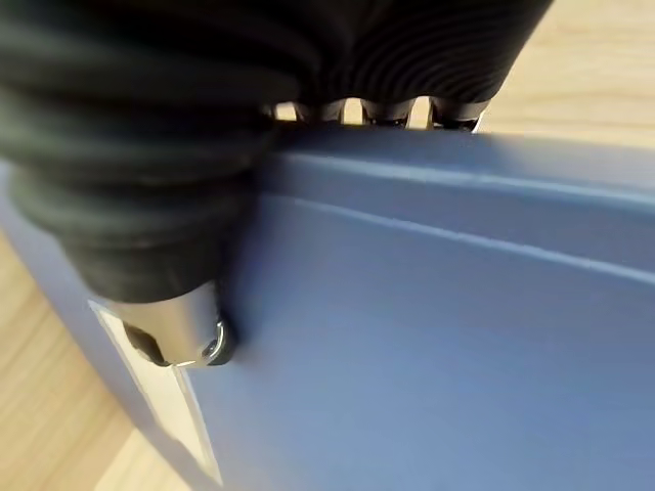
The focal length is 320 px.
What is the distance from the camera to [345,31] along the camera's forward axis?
54mm

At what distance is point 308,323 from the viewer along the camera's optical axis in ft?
0.30

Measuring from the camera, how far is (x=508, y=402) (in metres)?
0.07

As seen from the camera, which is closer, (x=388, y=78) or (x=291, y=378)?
(x=388, y=78)

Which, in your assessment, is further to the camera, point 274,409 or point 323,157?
point 274,409

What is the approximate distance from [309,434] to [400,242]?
85 millimetres

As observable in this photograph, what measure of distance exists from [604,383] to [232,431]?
132mm

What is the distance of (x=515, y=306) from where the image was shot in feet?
0.21

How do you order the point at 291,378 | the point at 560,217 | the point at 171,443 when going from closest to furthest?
the point at 560,217
the point at 291,378
the point at 171,443

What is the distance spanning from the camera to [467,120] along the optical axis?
0.301 feet

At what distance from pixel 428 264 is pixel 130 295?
0.07 meters

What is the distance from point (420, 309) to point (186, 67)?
0.212ft

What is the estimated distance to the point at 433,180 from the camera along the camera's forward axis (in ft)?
0.20

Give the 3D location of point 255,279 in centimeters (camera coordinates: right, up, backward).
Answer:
(-1.6, -0.5, -9.1)

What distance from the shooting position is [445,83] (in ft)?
0.25

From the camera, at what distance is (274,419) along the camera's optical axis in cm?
12.7

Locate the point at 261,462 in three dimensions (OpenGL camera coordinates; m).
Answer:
(-0.023, -0.093, -0.150)

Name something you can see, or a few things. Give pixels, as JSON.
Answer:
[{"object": "blue folder", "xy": [440, 339]}]
